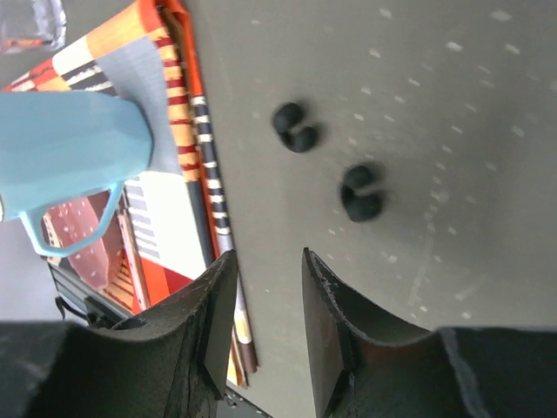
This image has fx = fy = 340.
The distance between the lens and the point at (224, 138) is 22.2 cm.
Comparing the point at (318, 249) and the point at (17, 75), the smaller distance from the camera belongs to the point at (318, 249).
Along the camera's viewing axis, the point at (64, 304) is 69.0 cm out.
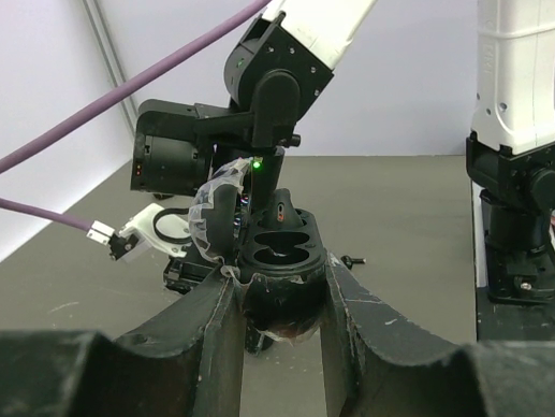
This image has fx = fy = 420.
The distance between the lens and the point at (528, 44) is 35.0 cm.
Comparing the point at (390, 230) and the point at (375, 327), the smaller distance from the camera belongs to the point at (375, 327).
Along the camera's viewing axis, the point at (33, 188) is 76.7 cm out.
